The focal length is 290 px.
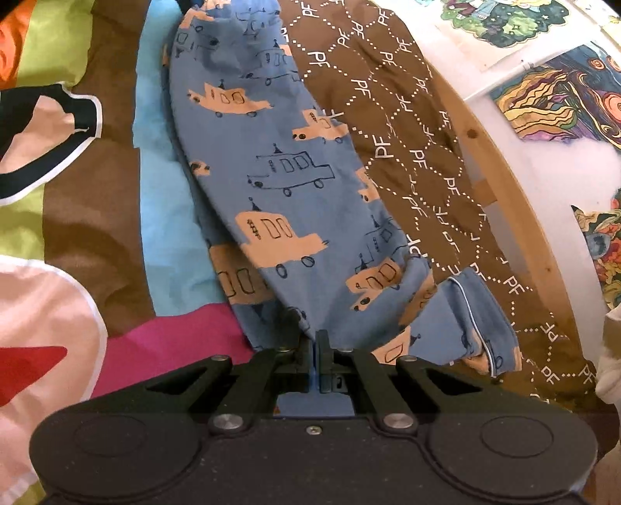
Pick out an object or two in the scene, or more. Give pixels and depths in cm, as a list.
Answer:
- pale wooden bed rail (516, 218): 41.9 cm
- white wall (551, 171): 40.4 cm
- multicolour cover (70, 202): 11.6 cm
- brown blanket (423, 128): 42.8 cm

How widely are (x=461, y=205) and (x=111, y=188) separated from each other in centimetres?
46.3

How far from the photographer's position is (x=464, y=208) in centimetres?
42.3

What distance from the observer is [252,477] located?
3.9cm

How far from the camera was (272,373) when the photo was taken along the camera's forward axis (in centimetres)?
8.4

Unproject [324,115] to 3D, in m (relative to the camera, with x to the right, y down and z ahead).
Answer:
(0.012, -0.183, 0.314)

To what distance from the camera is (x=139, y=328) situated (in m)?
0.123

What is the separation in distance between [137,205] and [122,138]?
0.064 meters

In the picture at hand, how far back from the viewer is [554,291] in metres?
0.377

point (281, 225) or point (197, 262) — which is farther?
point (281, 225)

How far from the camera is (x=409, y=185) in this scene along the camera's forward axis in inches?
14.41

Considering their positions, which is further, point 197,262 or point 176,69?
point 176,69

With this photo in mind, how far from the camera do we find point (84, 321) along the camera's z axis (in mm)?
105

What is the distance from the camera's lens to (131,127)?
6.66 inches

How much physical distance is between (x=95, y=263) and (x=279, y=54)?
0.301m

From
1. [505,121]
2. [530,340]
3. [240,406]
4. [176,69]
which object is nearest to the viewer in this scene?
[240,406]

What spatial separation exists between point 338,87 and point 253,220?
265 mm

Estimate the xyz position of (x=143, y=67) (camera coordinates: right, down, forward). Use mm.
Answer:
(-163, -191, 189)
